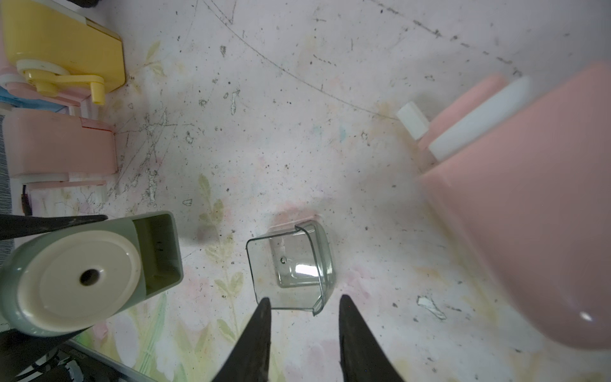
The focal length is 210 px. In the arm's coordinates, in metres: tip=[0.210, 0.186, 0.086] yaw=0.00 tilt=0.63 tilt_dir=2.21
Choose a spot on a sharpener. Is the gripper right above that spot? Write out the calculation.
Sharpener: at (83, 275)
Where the gripper would land: (343, 261)
Error right in the picture ≈ -0.125 m
Error up in the picture ≈ 0.004 m
Picture right, in the arm's axes = (cos(yaw), sin(yaw)) = (cos(0.00), sin(0.00)) = (1.000, 0.000)
Picture up, in the arm's axes = (-sin(yaw), cos(yaw)) = (0.000, 1.000)
Move = error right × picture right + error up × picture up = -0.125 × (1.000, 0.000) + 0.004 × (0.000, 1.000) = (-0.125, 0.004) m
Target = tip + move = (0.210, 0.186) + (-0.125, 0.004) = (0.085, 0.190) m
Distance to move = √((-0.125)² + 0.004²) = 0.125 m
Lined up (within 0.02 m)? 0.125 ≥ 0.02, so no
